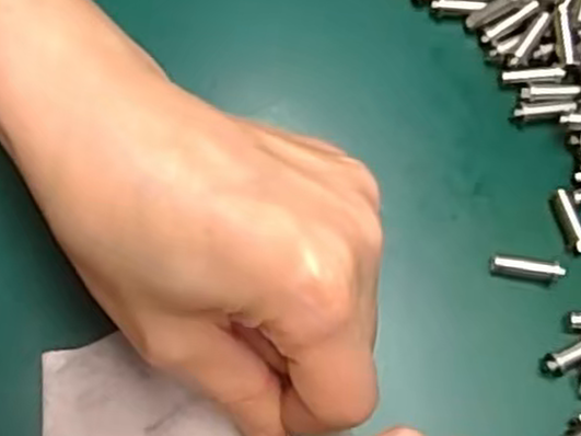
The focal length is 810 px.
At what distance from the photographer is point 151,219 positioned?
7.02 inches

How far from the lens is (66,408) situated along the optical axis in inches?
8.96

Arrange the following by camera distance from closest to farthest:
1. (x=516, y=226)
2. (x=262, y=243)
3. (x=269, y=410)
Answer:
(x=262, y=243)
(x=269, y=410)
(x=516, y=226)

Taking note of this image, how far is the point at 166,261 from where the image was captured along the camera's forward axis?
0.179 m

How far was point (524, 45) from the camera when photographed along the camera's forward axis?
0.276 metres

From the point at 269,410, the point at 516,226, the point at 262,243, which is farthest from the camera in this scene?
the point at 516,226

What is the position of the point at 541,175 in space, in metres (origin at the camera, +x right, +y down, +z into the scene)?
(0.082, -0.014, 0.268)

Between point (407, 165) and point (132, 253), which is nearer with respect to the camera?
point (132, 253)

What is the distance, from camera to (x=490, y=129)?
0.276m

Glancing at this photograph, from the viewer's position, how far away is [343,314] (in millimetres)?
175

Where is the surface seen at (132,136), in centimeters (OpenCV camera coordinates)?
(-3.6, -1.9, 18.5)

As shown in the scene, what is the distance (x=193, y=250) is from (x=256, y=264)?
0.015 metres

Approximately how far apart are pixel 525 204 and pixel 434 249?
0.034m

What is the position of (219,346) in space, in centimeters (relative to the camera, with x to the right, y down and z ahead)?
(-1.8, 3.2, 20.0)

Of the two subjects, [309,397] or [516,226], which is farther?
[516,226]

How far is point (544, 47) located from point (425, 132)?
0.050m

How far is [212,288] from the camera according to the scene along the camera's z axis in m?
0.178

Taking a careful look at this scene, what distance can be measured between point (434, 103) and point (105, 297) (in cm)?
14.2

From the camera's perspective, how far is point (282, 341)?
0.587ft

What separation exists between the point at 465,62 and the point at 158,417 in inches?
6.25

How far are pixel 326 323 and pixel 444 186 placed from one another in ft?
0.352

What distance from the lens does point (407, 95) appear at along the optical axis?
28.4cm

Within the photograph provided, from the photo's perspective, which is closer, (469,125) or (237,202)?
(237,202)
